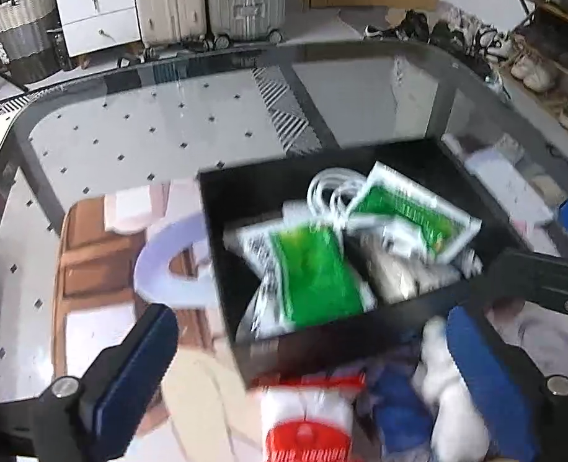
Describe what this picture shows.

A robot's or gripper's view of a glass-topped table holding an open black box with green packets and a white cable inside, with other items around it and shoes and luggage in the background.

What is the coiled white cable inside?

The black box

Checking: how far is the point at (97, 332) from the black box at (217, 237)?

Roughly 116 millimetres.

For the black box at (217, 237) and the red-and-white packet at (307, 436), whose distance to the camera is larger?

The black box.

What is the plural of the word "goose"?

The plural of "goose" is "geese".

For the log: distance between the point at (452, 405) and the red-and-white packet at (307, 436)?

Roughly 78 millimetres.

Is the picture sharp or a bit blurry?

The picture is a bit blurry, with soft edges on many of the objects.

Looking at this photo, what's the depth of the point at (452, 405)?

Roughly 173 millimetres.

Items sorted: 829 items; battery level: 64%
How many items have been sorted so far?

829 items have been sorted so far.

